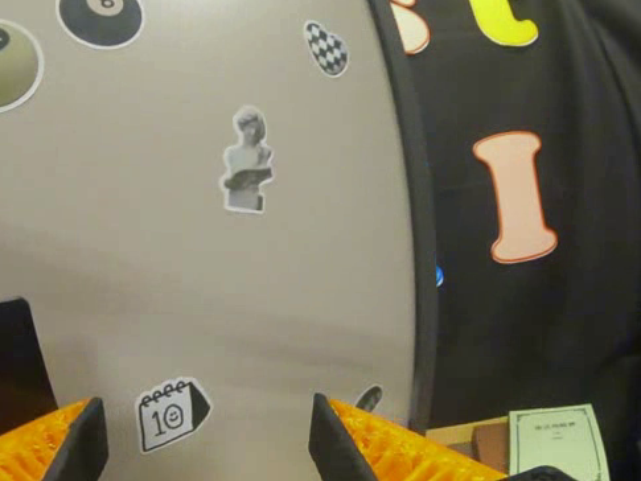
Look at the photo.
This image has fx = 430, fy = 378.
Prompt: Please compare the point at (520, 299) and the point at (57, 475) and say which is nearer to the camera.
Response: the point at (57, 475)

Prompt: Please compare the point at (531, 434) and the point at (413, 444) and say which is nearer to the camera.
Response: the point at (413, 444)

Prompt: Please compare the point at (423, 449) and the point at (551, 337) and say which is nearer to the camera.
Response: the point at (423, 449)

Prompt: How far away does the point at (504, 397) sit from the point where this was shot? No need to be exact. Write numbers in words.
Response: thirty-eight centimetres

